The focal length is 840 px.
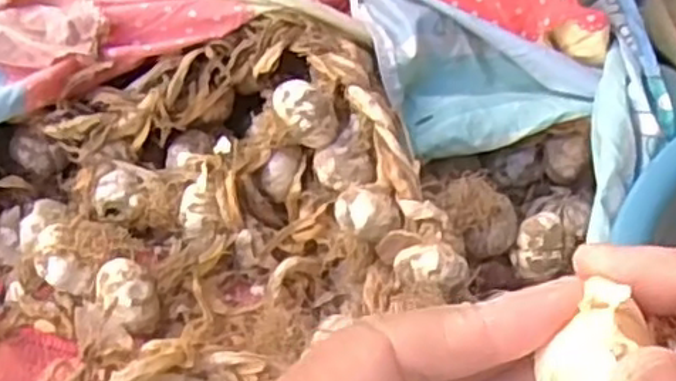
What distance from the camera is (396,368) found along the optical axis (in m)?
0.179

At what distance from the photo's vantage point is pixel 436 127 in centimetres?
68.9

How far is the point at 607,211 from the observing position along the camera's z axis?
617 millimetres

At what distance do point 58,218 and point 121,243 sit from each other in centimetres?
7.8

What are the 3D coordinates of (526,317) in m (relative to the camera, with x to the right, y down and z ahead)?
(0.040, 0.027, 0.179)

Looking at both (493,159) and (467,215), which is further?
(493,159)

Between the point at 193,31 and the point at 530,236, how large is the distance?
314 millimetres

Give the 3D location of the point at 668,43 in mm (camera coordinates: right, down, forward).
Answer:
(285, -127, 730)

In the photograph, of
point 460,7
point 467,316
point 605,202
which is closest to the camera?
point 467,316

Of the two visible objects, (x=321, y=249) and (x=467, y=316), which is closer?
(x=467, y=316)

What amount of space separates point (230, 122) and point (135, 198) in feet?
0.407

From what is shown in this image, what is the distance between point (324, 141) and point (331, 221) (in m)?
0.062

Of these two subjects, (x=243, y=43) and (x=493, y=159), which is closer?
(x=243, y=43)

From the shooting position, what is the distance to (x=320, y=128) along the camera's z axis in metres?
0.633

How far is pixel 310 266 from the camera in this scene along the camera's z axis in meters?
0.640

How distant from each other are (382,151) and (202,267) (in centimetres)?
16.2

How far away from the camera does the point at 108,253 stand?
23.84 inches

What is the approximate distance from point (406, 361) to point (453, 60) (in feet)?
1.889

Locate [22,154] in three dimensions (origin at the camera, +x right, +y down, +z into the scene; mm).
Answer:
(-257, -30, 677)

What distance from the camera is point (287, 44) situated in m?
0.665

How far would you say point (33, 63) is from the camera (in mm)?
650

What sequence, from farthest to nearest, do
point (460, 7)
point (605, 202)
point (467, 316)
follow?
point (460, 7) > point (605, 202) > point (467, 316)

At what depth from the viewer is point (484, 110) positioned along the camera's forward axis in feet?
2.266
